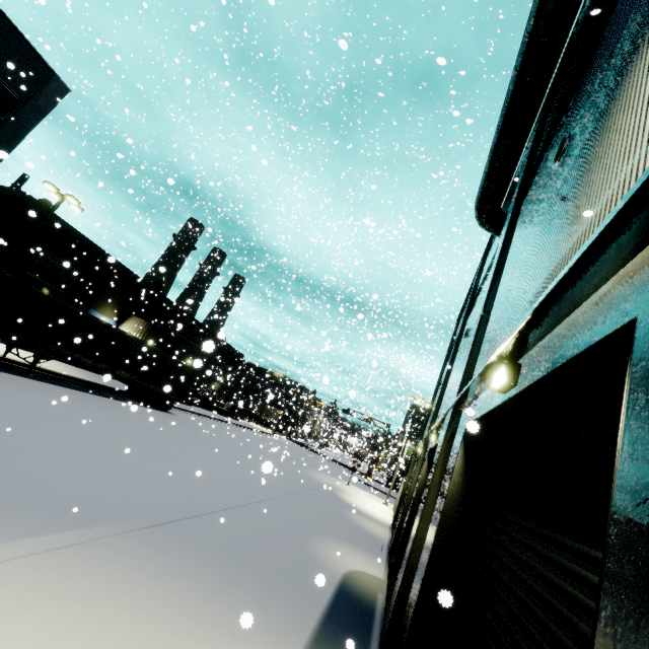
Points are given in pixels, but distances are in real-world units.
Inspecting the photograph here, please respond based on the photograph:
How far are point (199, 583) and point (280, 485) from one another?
13.4 meters

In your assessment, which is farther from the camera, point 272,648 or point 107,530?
point 107,530

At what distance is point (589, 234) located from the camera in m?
2.96

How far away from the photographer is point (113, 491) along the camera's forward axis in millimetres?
8273

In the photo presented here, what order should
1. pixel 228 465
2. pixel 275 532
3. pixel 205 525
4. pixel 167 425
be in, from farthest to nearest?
pixel 167 425
pixel 228 465
pixel 275 532
pixel 205 525

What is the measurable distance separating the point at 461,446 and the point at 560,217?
4.15 metres

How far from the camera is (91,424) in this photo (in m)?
13.2

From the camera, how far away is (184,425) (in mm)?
23406

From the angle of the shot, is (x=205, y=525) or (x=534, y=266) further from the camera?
(x=205, y=525)

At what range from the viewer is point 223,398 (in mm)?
45844

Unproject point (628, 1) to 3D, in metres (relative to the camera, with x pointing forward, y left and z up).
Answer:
(4.53, -4.24, 4.51)

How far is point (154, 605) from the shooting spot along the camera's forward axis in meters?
4.68

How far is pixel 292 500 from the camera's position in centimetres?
1476

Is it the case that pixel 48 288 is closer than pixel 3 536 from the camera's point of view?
No

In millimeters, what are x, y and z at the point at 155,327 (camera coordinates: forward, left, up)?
(37000, 19252, -289)

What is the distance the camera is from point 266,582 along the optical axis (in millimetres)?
6707

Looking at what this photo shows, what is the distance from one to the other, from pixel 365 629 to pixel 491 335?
6617mm

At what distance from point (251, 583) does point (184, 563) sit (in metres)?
1.42

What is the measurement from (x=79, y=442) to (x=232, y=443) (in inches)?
623

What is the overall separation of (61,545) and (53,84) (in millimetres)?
24734

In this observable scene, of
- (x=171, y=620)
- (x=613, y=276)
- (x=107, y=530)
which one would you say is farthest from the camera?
(x=107, y=530)

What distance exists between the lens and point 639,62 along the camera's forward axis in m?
3.19

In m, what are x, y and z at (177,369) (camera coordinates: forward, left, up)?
(25.27, 11.41, -3.51)
